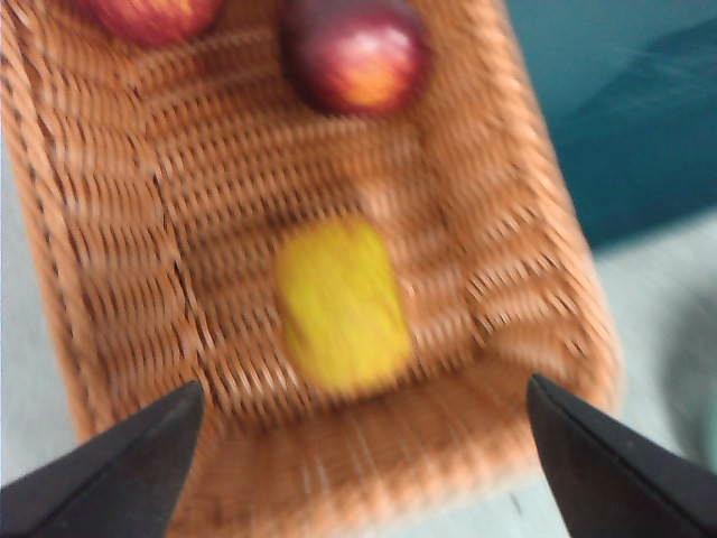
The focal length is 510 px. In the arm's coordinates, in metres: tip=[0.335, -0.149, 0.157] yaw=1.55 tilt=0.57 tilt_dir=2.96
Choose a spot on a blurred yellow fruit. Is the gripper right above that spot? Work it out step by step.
Blurred yellow fruit: pixel (342, 306)
Where the gripper would land: (350, 386)
Error right in the picture ≈ -0.004 m
Error up in the picture ≈ 0.029 m
Picture right, in the arm's axes = (cos(yaw), sin(yaw)) = (cos(1.55), sin(1.55)) = (0.021, 1.000)
Picture up, in the arm's axes = (-sin(yaw), cos(yaw)) = (-1.000, 0.021)
Move = error right × picture right + error up × picture up = -0.004 × (0.021, 1.000) + 0.029 × (-1.000, 0.021) = (-0.029, -0.003) m
Goal = tip + move = (0.335, -0.149) + (-0.029, -0.003) = (0.306, -0.152) m
Length of the move = √((-0.029)² + (-0.003)²) = 0.029 m
Lined up (within 0.02 m)? 0.029 ≥ 0.02, so no
